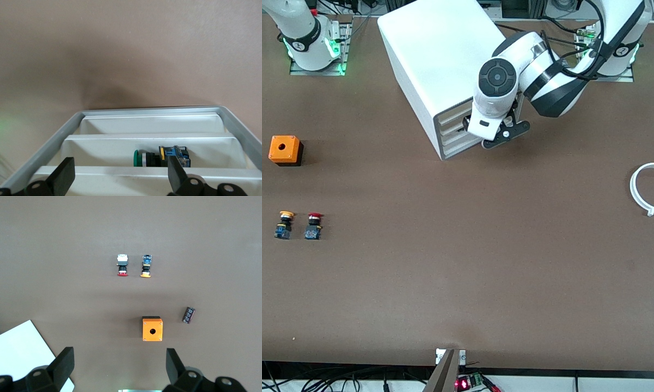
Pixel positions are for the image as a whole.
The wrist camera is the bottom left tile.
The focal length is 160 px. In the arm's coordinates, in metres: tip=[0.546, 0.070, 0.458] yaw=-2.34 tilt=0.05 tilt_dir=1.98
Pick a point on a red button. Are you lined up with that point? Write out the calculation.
Red button: pixel (122, 266)
Spot straight below the gripper: (130, 290)
Offset right in the picture ~ -0.025 m
Offset up in the picture ~ 0.095 m
Picture right, in the arm's axes = (cos(yaw), sin(yaw)) = (cos(-2.34), sin(-2.34)) = (-0.696, -0.718)
Picture up, in the arm's axes = (-sin(yaw), cos(yaw)) = (0.718, -0.696)
Move = offset right * picture right + offset up * picture up = -0.025 * (-0.696, -0.718) + 0.095 * (0.718, -0.696) = (0.086, -0.048) m
New position = tip + move = (0.546, 0.070) + (0.086, -0.048) = (0.632, 0.022) m
Length of the move = sqrt(0.086**2 + (-0.048)**2) = 0.098 m
Lined up (within 0.02 m)? 0.098 >= 0.02, so no
